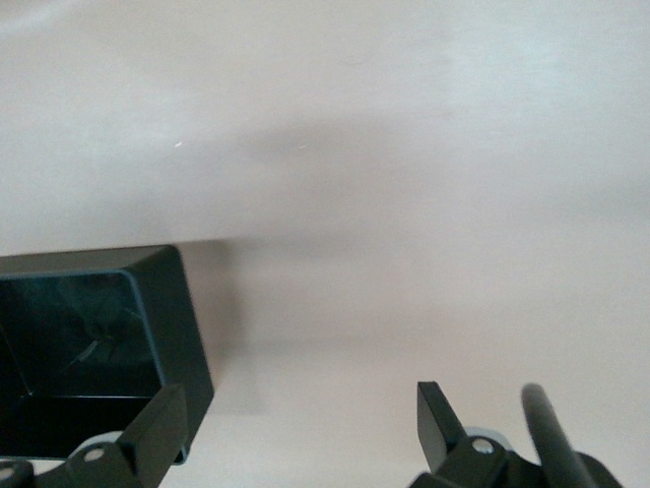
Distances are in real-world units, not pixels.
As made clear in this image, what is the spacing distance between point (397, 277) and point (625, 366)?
0.905ft

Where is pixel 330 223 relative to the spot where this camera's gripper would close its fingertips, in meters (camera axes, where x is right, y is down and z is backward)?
(0.014, -0.085, -0.278)

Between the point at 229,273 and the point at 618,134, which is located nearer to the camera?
the point at 618,134

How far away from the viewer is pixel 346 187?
0.426 meters

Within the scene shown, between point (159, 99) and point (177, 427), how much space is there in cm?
38.7

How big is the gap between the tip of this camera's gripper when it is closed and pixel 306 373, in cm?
36.5

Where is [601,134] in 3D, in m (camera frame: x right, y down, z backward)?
(0.261, -0.106, -0.371)

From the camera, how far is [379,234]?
17.20 inches

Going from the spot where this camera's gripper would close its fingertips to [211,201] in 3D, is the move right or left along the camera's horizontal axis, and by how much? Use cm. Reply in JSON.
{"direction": "left", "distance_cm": 12.4}

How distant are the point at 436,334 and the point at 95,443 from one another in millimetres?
409

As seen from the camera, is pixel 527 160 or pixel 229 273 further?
pixel 229 273

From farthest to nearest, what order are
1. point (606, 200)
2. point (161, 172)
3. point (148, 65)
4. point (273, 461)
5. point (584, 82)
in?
point (273, 461) > point (161, 172) > point (148, 65) > point (606, 200) > point (584, 82)

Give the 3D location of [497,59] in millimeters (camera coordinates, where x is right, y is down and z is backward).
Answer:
(159, -174, -364)

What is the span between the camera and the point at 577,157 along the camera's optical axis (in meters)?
0.380

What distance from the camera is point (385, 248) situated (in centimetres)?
44.1

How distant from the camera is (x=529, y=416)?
0.393 ft

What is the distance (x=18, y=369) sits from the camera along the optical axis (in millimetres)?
535

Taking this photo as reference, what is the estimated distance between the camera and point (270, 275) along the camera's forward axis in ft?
1.557

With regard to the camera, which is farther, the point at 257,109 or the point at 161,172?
the point at 161,172

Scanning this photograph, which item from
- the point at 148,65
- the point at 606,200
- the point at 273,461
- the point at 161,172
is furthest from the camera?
the point at 273,461

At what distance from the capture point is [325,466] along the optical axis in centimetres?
55.8

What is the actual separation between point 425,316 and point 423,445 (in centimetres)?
32.9

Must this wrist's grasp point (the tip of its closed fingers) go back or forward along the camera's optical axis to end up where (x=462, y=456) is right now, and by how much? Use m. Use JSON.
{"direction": "back", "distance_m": 0.063}

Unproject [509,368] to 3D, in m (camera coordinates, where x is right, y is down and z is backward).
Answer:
(0.216, 0.146, -0.463)

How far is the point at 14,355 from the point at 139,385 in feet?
0.595

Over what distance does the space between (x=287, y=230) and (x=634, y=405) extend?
0.451m

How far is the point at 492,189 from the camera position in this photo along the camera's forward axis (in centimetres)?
40.3
